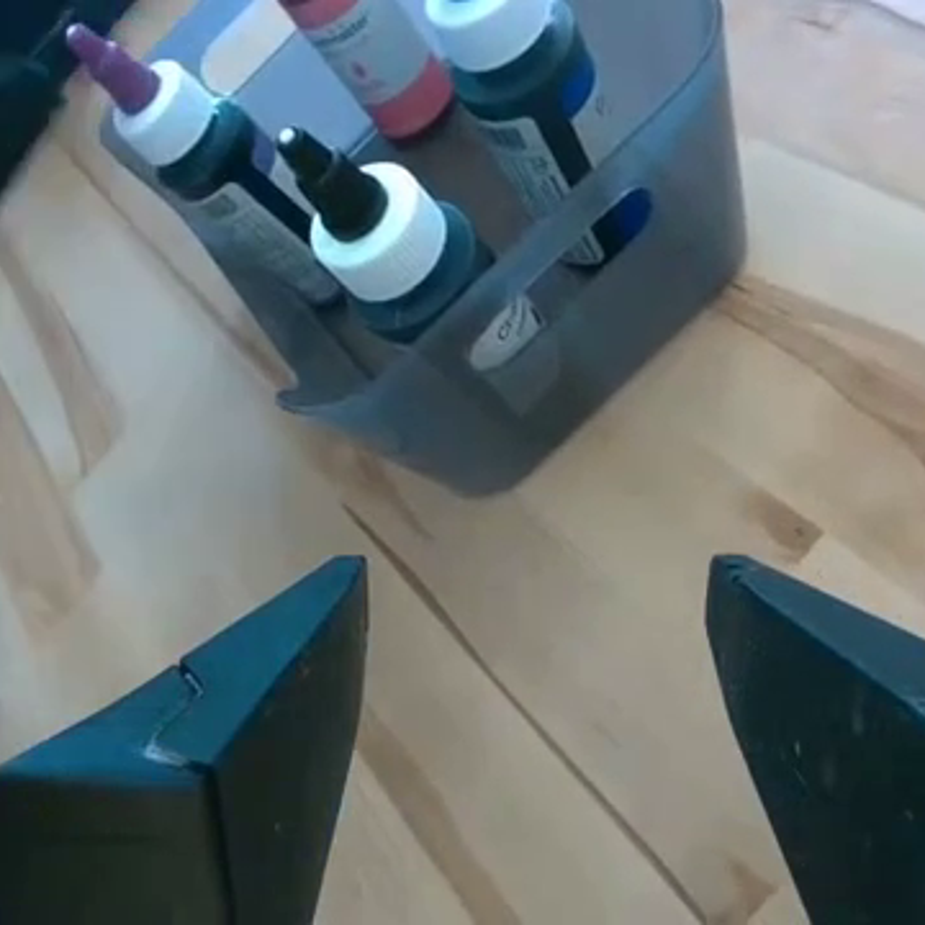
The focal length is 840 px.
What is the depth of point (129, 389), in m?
0.361
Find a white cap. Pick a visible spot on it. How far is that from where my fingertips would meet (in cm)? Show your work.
Where the fingertips would meet: at (559, 601), depth: about 10.9 cm
White cap: at (381, 265), depth: about 17.7 cm
Ahead = object depth - fingertip depth = 17.7 - 10.9 = 6.8 cm
Right of the fingertips: about -3.1 cm
Down from the fingertips: about -5.9 cm
Distance = sqrt(ahead^2 + right^2 + down^2) = sqrt(6.8^2 + (-3.1)^2 + (-5.9)^2) = 9.5 cm
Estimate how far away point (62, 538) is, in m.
0.343
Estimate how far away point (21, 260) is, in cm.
45.2
